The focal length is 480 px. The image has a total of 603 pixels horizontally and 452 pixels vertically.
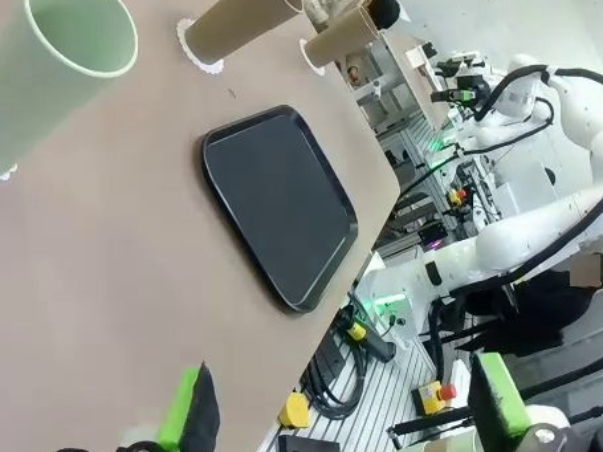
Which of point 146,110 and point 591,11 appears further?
point 591,11

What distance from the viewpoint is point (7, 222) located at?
1.069 feet

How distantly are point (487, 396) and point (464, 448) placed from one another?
67.5cm

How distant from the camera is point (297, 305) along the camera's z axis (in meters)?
0.61

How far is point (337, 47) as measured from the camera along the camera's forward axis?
99.1 centimetres

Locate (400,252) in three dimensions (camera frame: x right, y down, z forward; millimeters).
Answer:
(547, 149, 2610)

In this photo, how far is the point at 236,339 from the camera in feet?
1.64

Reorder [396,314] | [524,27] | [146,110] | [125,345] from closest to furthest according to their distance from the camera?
[125,345]
[146,110]
[396,314]
[524,27]

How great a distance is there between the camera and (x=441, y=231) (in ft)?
8.44

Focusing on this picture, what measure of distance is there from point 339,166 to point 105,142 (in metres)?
0.55

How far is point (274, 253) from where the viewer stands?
61.3 cm

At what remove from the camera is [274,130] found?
0.74 meters

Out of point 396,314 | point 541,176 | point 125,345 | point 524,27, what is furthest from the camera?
point 524,27

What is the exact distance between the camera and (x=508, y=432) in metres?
0.10

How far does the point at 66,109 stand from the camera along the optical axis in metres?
0.27

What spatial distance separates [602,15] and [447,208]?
2.76 metres

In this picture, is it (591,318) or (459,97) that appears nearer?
(459,97)

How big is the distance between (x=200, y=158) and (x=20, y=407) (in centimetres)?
35.3

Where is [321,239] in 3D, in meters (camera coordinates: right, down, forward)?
(0.030, 0.020, 0.739)

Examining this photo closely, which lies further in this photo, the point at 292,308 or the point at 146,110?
the point at 292,308

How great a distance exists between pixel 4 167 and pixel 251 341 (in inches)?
12.32

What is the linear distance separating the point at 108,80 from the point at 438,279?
3.099 feet

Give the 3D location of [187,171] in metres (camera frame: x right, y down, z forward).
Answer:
(-0.132, -0.061, 0.540)
